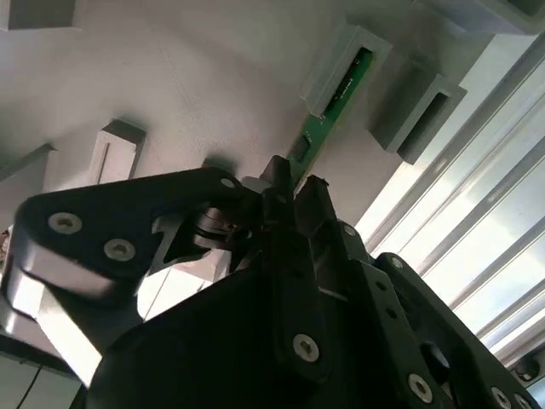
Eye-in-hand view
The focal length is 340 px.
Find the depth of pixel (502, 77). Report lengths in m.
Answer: 0.15
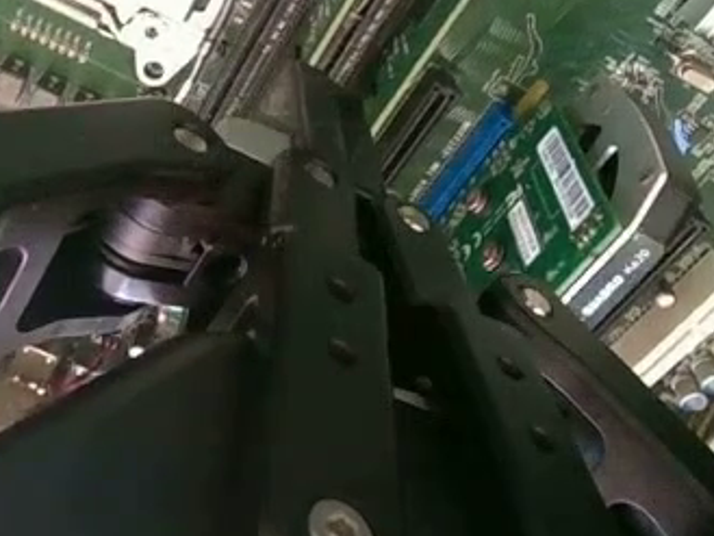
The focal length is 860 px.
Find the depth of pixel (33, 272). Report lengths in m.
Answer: 0.10
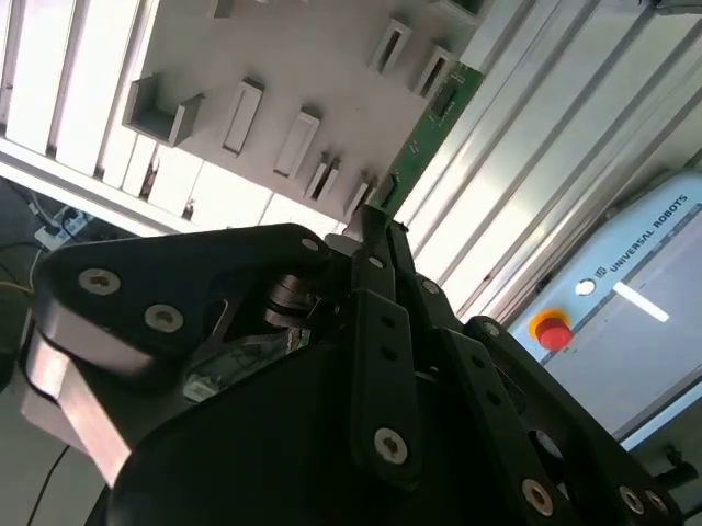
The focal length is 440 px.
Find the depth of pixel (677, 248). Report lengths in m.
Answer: 0.37
